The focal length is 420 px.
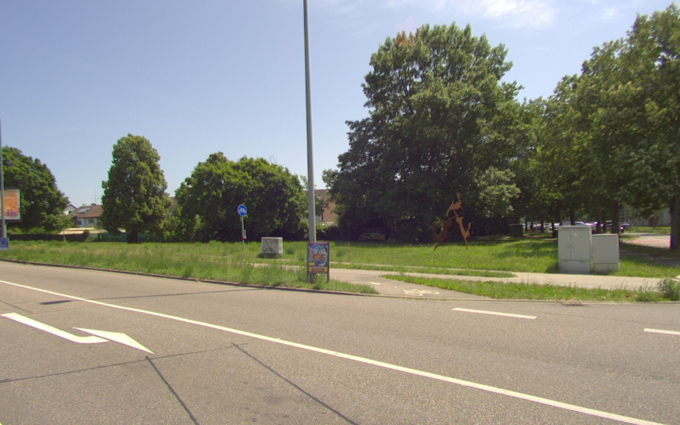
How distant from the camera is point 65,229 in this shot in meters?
60.5

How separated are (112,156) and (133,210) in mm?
8568

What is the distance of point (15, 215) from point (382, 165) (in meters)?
32.5

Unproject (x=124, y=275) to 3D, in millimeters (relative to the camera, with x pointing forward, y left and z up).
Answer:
(15927, 8336, -2372)

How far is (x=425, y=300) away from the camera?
951 centimetres

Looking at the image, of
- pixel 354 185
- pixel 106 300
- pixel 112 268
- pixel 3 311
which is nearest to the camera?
pixel 3 311

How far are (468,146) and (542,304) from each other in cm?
3470

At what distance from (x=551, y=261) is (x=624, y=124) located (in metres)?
11.3

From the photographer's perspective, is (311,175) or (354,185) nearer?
(311,175)

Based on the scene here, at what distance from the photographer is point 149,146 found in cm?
5809

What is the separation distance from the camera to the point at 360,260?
21763 mm

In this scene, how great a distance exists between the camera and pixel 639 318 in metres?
7.34

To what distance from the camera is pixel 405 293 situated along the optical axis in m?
10.2

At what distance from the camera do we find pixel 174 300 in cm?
956

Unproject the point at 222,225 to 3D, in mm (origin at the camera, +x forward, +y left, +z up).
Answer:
(54563, 15301, -1643)

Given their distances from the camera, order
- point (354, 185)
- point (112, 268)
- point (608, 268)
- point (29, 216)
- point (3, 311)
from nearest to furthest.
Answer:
1. point (3, 311)
2. point (608, 268)
3. point (112, 268)
4. point (354, 185)
5. point (29, 216)

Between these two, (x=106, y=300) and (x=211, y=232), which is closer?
(x=106, y=300)

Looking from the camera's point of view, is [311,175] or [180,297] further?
[311,175]

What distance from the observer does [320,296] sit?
10132 millimetres

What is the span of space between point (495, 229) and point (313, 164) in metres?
49.5

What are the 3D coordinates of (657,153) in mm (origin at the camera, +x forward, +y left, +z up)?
(17904, -12801, 2283)

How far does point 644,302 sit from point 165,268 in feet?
48.2

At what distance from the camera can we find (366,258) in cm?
2182
